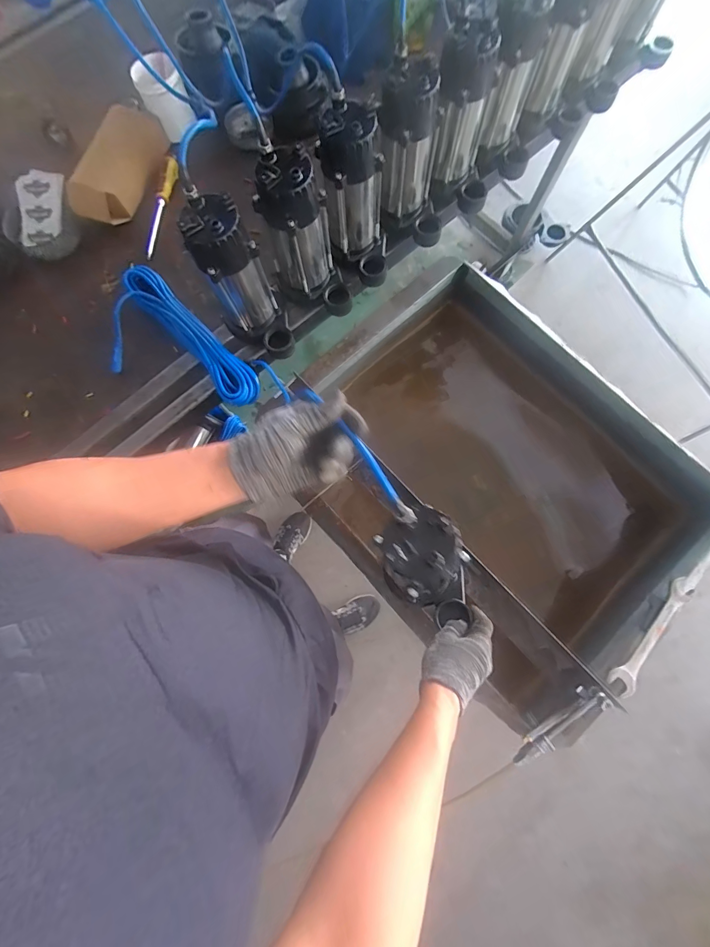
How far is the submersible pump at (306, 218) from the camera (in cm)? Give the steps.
Opposite edges: (270, 142), (326, 309)
Actual size ≈ 29.7 cm
Size in the image = √((326 − 270)² + (309 − 142)²) = 176 px
Focal length ≈ 360 px
Distance = focal length × actual size ÷ size in the image = 360 × 29.7 ÷ 176 = 60.8 cm
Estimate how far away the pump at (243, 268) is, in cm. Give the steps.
Opposite edges: (185, 179), (279, 359)
Actual size ≈ 33.8 cm
Size in the image = √((279 − 185)² + (359 − 179)²) = 203 px
Distance = focal length × actual size ÷ size in the image = 360 × 33.8 ÷ 203 = 59.9 cm
